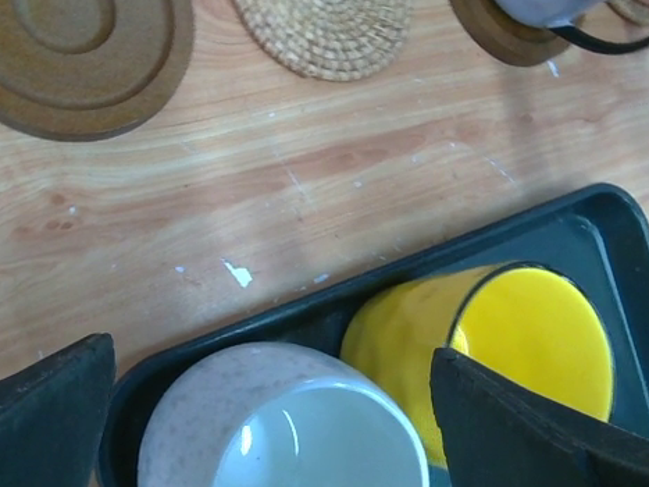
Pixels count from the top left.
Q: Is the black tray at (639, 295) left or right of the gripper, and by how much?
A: right: 23.1 cm
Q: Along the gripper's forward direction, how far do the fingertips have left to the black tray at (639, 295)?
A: approx. 13.7 cm
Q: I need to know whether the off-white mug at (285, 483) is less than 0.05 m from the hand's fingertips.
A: nope
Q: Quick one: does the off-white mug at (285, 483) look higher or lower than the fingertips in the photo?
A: lower
